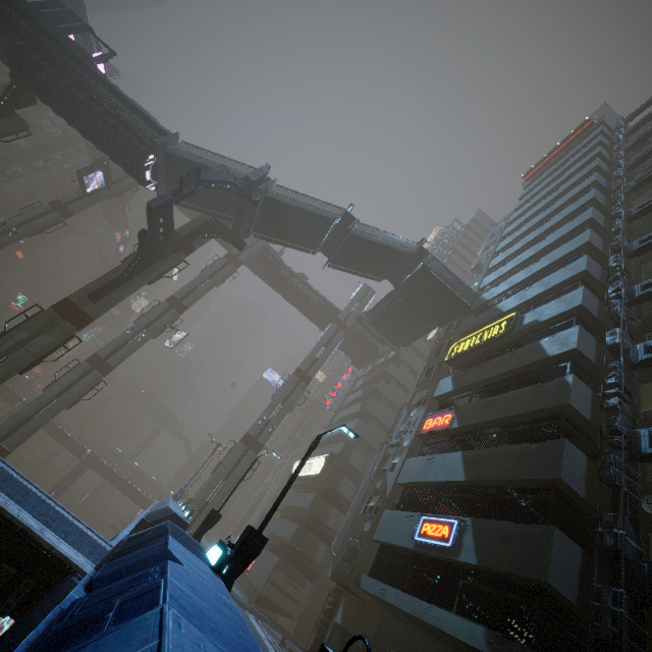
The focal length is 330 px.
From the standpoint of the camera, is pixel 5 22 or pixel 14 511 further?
pixel 5 22

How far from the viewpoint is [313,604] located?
27.8m

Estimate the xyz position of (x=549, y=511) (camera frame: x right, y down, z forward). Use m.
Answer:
(6.89, 5.73, 10.04)

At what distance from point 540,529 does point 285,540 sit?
27669 millimetres

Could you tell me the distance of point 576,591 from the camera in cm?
872

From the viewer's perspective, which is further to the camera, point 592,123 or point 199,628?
point 592,123

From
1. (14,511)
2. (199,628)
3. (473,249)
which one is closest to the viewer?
(199,628)

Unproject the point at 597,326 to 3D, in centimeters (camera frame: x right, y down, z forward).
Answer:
(1298, 2, 1559)

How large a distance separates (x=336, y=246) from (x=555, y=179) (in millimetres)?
23322

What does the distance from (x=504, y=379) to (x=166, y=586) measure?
17358mm

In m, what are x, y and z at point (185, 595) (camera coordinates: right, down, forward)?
(-1.31, 2.53, 3.06)

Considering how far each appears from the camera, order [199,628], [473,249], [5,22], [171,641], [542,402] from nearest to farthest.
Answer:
[171,641] → [199,628] → [542,402] → [5,22] → [473,249]

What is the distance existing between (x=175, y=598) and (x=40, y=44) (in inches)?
1322

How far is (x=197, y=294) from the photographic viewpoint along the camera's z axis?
118 ft

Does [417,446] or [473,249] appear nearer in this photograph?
[417,446]

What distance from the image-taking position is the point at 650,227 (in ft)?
65.5

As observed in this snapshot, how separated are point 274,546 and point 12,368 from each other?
29.3m

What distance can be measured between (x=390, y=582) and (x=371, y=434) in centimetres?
2310

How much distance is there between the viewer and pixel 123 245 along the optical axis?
208ft

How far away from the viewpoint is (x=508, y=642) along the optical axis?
8352mm

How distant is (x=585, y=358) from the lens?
13.7 metres

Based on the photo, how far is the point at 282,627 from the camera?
26.2 metres

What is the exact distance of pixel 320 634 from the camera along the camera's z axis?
18891 mm
